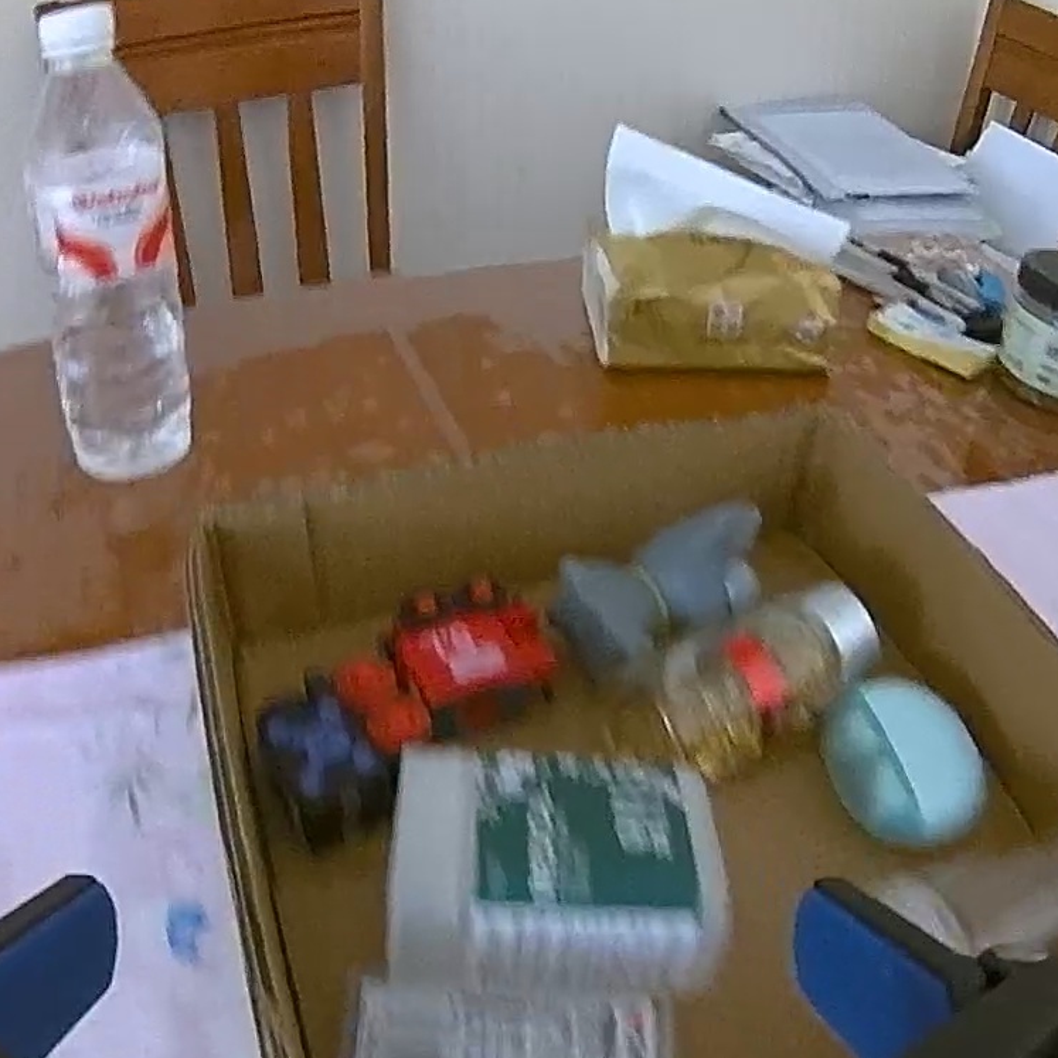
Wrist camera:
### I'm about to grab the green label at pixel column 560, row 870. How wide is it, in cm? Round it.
It's about 5 cm across.

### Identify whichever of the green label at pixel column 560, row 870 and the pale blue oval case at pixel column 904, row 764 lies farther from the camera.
That would be the pale blue oval case.

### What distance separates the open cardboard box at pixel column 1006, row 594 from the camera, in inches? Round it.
The camera is 12 in from the open cardboard box at pixel column 1006, row 594.

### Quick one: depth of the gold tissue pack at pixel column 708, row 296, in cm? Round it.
The depth is 52 cm.

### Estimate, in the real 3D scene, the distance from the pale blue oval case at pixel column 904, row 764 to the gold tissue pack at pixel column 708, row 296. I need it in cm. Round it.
Just about 31 cm.

